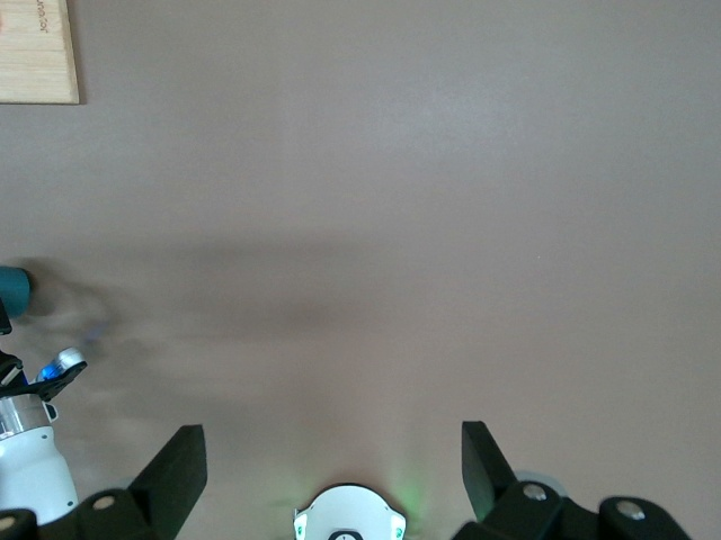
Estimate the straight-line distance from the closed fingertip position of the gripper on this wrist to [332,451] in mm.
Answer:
602

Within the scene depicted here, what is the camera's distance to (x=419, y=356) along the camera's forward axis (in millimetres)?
671

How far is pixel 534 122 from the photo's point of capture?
1.922ft

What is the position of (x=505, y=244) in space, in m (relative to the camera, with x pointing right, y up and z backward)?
(0.205, 0.039, -0.627)

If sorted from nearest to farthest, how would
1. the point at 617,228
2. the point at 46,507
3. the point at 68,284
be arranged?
the point at 46,507, the point at 617,228, the point at 68,284

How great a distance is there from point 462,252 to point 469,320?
0.105 m

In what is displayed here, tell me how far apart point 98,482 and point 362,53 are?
2.661ft

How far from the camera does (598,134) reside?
1.927ft

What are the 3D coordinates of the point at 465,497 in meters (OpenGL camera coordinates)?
(0.173, -0.383, -0.732)

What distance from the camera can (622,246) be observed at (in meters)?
0.624

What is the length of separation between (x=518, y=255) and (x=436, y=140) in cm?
20.4

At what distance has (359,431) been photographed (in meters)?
0.706

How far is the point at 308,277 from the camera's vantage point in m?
0.646

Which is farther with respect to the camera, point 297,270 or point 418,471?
point 418,471

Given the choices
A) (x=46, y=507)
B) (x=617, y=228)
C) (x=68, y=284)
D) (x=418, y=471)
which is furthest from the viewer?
(x=418, y=471)

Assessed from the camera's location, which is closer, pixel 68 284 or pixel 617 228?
pixel 617 228

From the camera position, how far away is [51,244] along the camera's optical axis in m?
0.643

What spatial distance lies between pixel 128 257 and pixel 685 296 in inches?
32.58

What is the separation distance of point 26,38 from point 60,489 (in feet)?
1.867

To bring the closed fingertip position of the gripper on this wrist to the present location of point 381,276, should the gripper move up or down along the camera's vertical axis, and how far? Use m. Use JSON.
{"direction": "up", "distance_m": 0.053}

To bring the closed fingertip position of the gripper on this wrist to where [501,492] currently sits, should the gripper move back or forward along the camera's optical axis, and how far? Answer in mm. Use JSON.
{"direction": "back", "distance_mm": 52}

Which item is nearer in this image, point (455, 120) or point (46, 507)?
point (46, 507)

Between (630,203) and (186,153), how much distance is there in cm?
62.7

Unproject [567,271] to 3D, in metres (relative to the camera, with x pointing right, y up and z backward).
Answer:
(0.298, 0.000, -0.634)

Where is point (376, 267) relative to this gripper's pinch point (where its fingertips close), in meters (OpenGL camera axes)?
(0.031, 0.066, -0.476)

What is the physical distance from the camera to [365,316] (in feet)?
2.159

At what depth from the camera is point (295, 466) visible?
0.724 m
